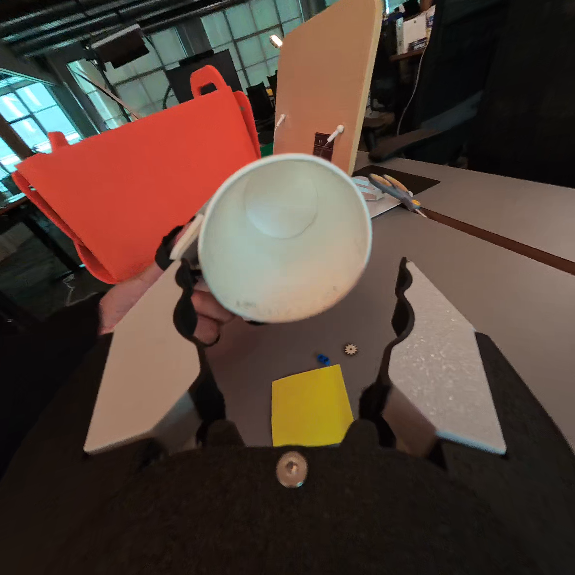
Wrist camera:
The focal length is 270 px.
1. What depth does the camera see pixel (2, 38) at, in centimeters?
474.7
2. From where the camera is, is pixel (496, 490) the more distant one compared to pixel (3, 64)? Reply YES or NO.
NO
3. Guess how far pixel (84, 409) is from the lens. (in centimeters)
6.6
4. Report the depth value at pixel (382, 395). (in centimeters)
7.1
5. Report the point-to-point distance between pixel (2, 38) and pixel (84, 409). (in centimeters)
800.7
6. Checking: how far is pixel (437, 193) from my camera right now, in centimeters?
50.3
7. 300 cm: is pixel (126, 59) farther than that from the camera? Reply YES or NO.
NO
